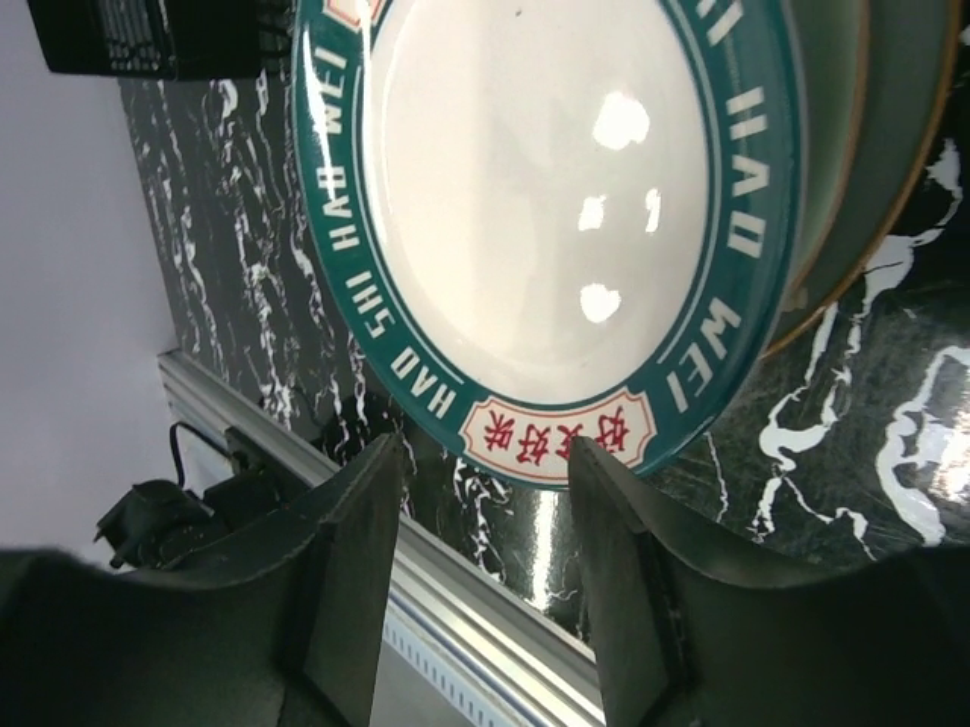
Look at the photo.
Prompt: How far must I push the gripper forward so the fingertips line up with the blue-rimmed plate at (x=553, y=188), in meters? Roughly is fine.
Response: The blue-rimmed plate at (x=553, y=188): 0.09 m.

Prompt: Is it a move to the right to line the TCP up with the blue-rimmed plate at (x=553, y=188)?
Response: yes

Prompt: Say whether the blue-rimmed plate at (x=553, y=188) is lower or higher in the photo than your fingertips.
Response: The blue-rimmed plate at (x=553, y=188) is higher in the photo.

